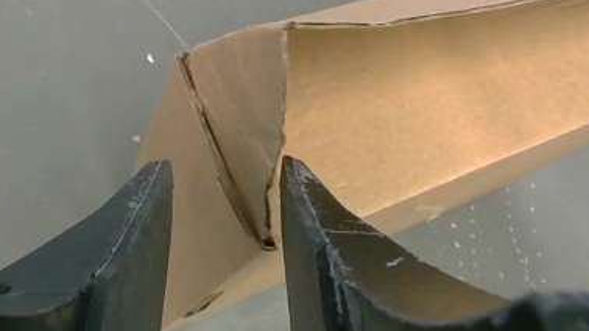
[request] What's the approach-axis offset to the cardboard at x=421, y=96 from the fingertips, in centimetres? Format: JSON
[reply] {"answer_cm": 3.8}
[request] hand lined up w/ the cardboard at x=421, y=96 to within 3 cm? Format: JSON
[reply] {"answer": false}
